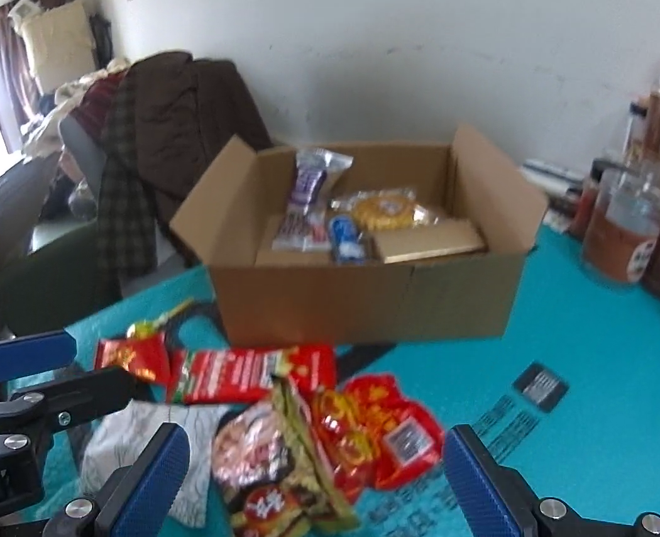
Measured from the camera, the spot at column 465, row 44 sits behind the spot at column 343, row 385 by eleven inches.
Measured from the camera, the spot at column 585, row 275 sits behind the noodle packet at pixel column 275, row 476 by seven inches.
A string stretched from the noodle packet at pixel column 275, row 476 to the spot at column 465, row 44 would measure twenty-seven inches.
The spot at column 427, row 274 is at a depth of ten inches.
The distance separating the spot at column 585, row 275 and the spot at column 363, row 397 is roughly twelve inches.
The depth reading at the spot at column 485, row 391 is ten inches.
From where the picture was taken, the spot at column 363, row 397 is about ten inches away.
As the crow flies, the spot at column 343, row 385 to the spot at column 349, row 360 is one inch.
